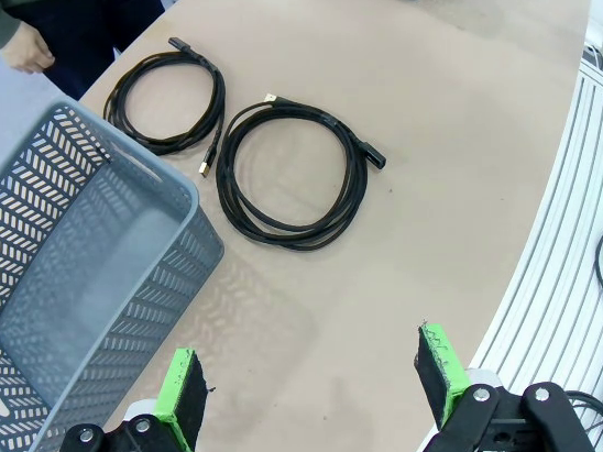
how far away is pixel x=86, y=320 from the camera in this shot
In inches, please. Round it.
15in
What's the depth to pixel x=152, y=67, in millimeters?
495mm
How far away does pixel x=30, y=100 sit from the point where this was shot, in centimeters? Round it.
149cm
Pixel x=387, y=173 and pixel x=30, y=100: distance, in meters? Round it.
1.80m
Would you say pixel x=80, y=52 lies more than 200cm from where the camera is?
No
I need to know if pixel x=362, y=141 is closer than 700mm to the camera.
Yes
